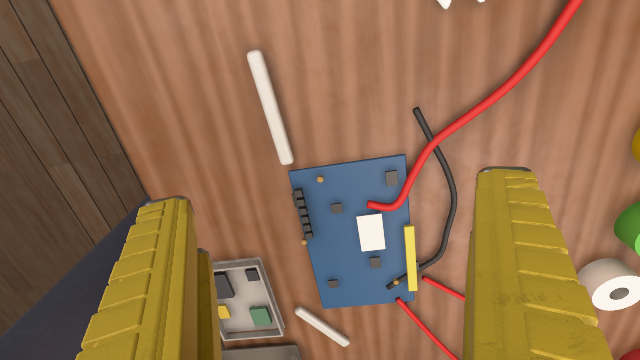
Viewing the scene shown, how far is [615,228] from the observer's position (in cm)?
61.7

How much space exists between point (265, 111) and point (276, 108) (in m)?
0.019

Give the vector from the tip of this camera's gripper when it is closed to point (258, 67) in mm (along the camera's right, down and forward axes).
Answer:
(-102, -196, 345)

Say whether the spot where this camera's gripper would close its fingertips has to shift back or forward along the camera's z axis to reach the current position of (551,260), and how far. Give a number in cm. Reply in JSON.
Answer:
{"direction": "back", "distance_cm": 6.8}

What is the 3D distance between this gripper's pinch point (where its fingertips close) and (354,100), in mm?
414

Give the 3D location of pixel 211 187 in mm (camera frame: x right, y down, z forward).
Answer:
(-215, 15, 619)

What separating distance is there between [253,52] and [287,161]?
0.618 ft

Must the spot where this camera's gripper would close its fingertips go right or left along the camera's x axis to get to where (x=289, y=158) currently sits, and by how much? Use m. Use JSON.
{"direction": "left", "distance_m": 0.061}

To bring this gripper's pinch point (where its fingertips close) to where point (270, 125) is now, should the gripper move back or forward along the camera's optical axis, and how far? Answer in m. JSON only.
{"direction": "forward", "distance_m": 0.390}

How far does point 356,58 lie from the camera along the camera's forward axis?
19.48 inches

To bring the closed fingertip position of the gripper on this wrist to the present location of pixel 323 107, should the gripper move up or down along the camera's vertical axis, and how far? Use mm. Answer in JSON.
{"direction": "up", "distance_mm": 143}

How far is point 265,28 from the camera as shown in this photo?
1.575 ft

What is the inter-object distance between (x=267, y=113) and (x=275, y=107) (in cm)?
1.7

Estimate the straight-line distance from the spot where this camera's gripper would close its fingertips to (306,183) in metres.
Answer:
0.452

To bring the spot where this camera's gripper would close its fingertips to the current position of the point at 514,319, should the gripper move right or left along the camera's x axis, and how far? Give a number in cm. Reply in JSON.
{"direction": "right", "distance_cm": 3.5}

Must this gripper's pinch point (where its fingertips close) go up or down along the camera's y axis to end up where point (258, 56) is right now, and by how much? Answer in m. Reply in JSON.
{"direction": "up", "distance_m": 0.211}

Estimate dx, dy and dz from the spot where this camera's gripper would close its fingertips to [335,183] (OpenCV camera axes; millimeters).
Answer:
(24, -13, 448)

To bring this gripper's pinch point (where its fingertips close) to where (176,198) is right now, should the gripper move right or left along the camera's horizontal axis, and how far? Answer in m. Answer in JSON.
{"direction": "left", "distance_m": 0.069}

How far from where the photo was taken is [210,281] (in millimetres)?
133

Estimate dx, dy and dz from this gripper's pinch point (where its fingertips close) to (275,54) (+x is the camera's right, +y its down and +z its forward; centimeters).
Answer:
(-7.7, -21.9, 35.2)
